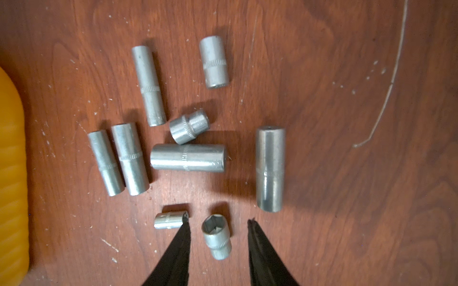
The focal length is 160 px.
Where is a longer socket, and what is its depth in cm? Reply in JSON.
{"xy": [129, 152], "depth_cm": 10.8}
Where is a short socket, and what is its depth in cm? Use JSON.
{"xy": [215, 227], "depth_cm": 10.7}
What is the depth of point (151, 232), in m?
0.133
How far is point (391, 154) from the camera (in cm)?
9.1
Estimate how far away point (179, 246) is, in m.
0.074
